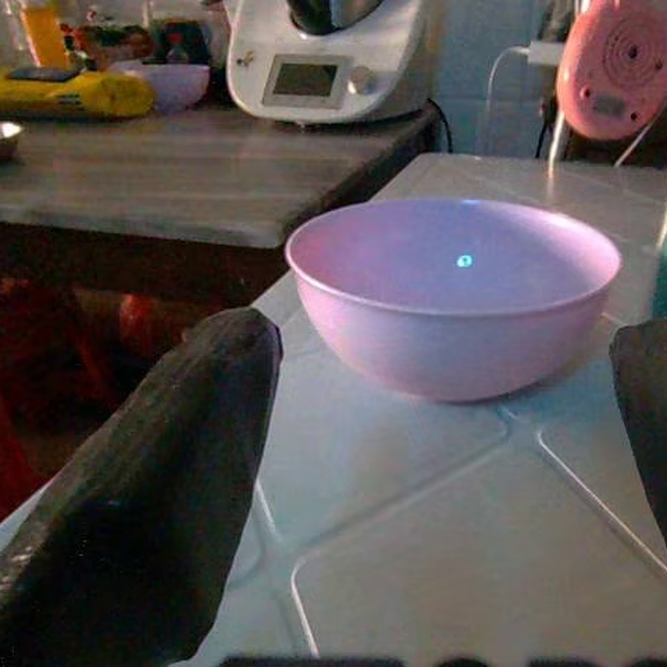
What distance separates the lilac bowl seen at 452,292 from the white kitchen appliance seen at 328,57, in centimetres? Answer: About 64.1 cm, straight-line.
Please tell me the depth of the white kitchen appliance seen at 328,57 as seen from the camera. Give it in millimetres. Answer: I'd estimate 812 mm.
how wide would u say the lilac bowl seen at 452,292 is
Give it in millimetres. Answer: Looks like 119 mm.
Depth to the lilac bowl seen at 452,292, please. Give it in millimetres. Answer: I'd say 303 mm.
